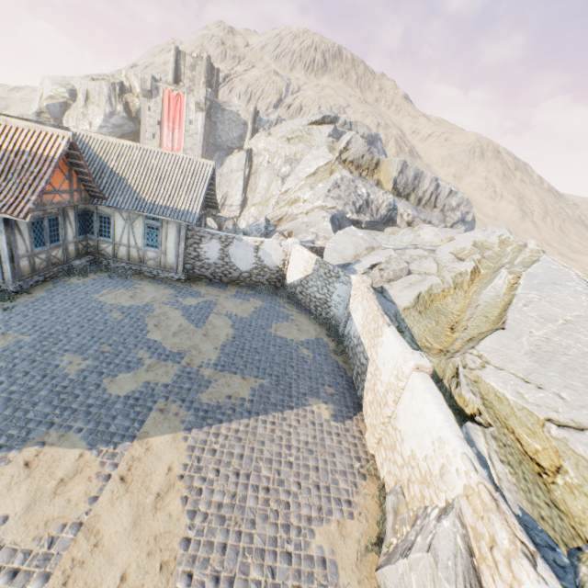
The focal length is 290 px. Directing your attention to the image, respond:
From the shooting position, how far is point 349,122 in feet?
157

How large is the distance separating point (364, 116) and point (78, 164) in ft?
250

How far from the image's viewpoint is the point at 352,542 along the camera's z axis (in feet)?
20.7

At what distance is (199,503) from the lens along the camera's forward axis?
20.8 ft

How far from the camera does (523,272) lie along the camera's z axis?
13.8 m

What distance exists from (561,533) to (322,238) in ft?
59.8

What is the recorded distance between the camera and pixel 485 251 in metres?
18.2

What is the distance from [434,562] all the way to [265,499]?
359cm

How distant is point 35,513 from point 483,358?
11.5 metres

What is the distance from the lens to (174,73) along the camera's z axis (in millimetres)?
44438

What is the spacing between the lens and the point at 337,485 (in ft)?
24.3

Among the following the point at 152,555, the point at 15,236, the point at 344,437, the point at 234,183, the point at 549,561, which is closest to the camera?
the point at 549,561

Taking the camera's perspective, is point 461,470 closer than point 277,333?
Yes

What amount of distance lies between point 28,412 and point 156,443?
3.31 metres

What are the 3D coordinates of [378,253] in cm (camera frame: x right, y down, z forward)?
(496, -241, 1734)

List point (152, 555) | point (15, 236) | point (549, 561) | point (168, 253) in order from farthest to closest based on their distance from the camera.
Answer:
point (168, 253)
point (15, 236)
point (152, 555)
point (549, 561)

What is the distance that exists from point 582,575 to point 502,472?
1613mm

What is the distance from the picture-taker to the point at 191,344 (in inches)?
448

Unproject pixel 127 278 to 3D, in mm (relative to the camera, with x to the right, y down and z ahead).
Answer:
(-8583, -780, 15133)

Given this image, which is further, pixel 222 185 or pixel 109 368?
pixel 222 185

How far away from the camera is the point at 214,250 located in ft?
54.5

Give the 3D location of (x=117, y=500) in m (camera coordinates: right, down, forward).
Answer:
(-3.64, 4.25, 6.05)

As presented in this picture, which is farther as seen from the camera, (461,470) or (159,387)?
(159,387)
